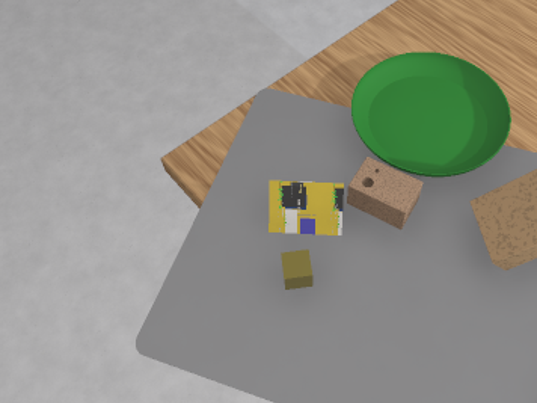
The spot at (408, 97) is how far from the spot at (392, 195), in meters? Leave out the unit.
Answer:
0.158
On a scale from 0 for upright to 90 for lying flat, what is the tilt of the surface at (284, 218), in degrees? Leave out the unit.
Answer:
43
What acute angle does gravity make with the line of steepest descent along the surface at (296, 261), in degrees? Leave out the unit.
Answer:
90
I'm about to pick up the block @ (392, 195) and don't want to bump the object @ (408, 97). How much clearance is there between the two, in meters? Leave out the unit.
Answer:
0.012
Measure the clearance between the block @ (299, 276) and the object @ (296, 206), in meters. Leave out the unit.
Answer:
0.029
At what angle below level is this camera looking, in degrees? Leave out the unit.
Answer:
60
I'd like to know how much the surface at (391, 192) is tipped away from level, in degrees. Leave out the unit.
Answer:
0
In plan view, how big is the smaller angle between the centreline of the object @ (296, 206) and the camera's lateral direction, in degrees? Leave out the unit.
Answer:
6
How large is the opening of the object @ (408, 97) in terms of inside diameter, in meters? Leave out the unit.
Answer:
0.171
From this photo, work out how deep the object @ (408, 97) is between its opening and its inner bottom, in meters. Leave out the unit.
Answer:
0.020
